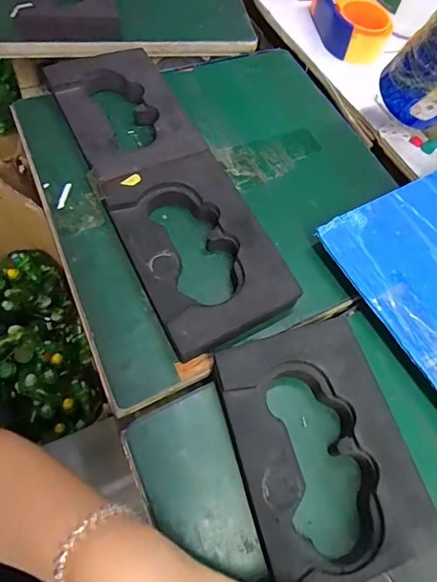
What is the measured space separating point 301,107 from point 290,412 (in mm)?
395

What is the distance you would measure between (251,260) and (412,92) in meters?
0.269

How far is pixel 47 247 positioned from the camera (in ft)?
3.562

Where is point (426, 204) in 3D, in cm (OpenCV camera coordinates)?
(23.6, -9.9, 43.8)

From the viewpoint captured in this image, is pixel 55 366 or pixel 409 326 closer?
pixel 409 326

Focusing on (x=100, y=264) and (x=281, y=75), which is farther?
(x=281, y=75)

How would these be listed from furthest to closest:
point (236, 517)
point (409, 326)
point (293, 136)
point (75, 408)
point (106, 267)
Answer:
1. point (75, 408)
2. point (293, 136)
3. point (106, 267)
4. point (409, 326)
5. point (236, 517)

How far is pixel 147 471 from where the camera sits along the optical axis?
0.352 meters

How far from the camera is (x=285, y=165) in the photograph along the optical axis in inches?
19.41

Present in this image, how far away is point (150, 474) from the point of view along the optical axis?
352 millimetres

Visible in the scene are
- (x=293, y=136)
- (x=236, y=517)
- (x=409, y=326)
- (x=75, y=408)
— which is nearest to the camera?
(x=236, y=517)

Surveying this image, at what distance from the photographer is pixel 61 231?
437mm

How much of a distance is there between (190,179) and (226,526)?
1.037 ft

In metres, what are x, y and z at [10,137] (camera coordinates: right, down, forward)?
(-0.559, -0.422, 1.114)

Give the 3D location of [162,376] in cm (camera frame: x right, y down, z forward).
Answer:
(-4.8, 7.2, 38.4)

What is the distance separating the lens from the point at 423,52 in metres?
0.388

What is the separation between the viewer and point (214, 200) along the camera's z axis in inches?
16.52

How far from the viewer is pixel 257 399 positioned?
1.144 feet

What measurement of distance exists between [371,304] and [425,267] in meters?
0.073

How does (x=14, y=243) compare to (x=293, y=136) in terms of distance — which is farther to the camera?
(x=14, y=243)

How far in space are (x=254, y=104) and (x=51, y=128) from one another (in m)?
0.259

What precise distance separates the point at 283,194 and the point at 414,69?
7.77 inches

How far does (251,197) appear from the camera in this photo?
0.473 m
